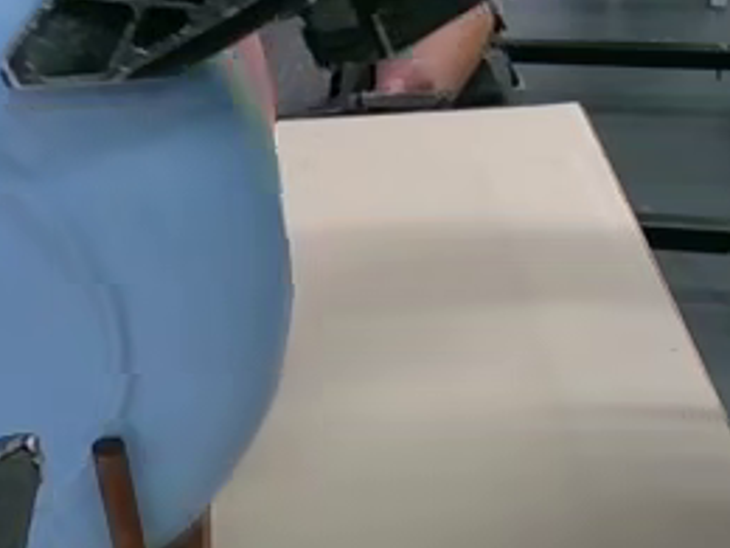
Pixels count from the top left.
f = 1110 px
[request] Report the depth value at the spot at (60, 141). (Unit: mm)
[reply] 215 mm
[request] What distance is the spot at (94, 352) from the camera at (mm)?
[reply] 236 mm
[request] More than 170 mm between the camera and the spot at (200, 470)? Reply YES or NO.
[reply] YES
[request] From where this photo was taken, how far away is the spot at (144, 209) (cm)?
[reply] 22.5 cm
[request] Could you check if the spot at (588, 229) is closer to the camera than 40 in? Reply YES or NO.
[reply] YES
